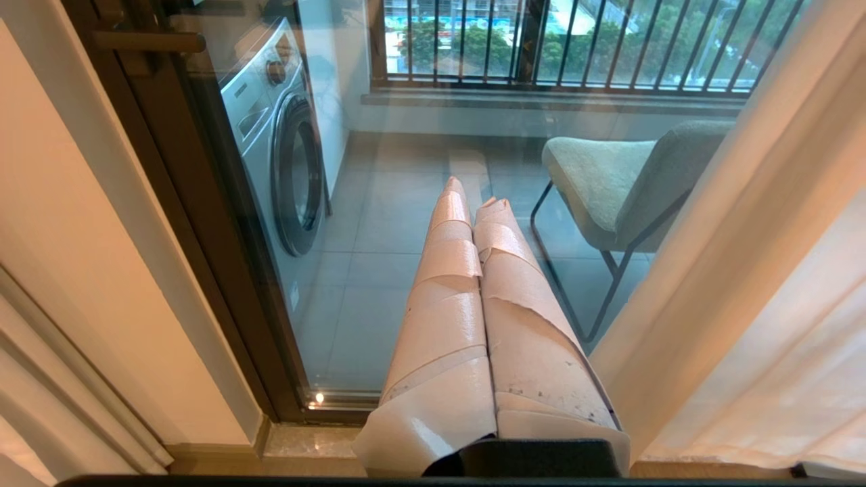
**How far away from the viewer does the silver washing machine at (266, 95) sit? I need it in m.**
Approximately 0.594 metres.

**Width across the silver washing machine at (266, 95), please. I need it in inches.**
Just about 4.7 inches.

